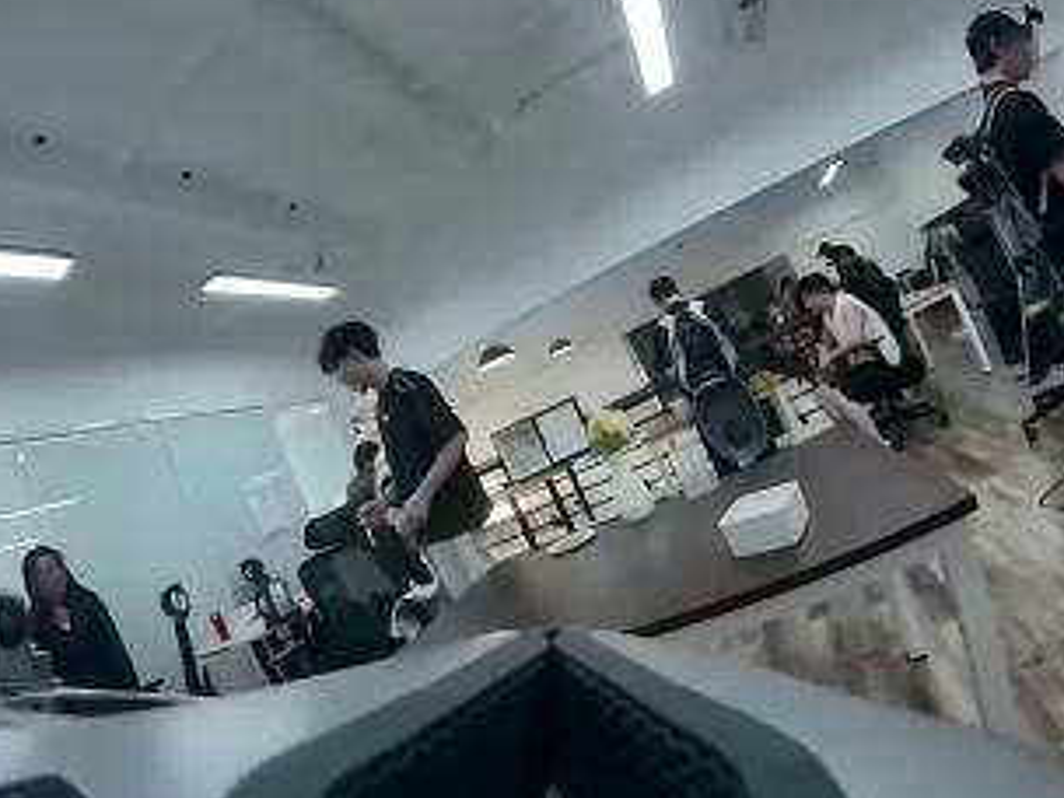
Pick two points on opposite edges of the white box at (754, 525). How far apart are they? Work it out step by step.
Actual span ≈ 14.4 cm
Edge pixels: (725, 535), (805, 509)
Span in the image = √((805 − 725)² + (535 − 509)²) = 84 px
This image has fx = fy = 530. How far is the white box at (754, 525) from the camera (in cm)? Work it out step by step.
Depth = focal length × actual span ÷ span in the image = 530 × 14.4 ÷ 84 = 90.9 cm
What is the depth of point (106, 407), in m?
3.150
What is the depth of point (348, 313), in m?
5.256
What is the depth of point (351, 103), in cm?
339.0
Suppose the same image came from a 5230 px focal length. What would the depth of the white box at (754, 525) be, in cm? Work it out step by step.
Depth = focal length × actual span ÷ span in the image = 5230 × 14.4 ÷ 84 = 896.6 cm
